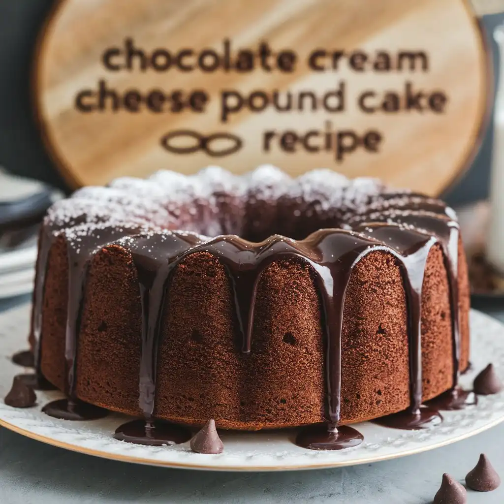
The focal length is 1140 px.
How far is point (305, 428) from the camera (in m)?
0.587
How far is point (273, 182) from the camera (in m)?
0.787
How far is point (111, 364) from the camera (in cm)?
59.2
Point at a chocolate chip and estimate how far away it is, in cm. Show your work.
Location: (483, 476)
Opposite edges: (482, 491), (483, 453)
Apparent size = √((483 − 482)² + (491 − 453)²) = 38 px
True size ≈ 1.8 cm
Distance from the camera = focal length × true size / apparent size = 1140 × 1.8 / 38 = 54.0 cm
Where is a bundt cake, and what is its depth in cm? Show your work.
Location: (251, 299)
Opposite edges: (36, 296), (468, 301)
Apparent size = √((468 − 36)² + (301 − 296)²) = 432 px
True size ≈ 22.3 cm
Distance from the camera = focal length × true size / apparent size = 1140 × 22.3 / 432 = 58.8 cm
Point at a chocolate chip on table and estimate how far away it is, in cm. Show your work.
Location: (207, 440)
Opposite edges: (201, 453), (214, 421)
Apparent size = √((214 − 201)² + (453 − 421)²) = 35 px
True size ≈ 1.7 cm
Distance from the camera = focal length × true size / apparent size = 1140 × 1.7 / 35 = 55.4 cm
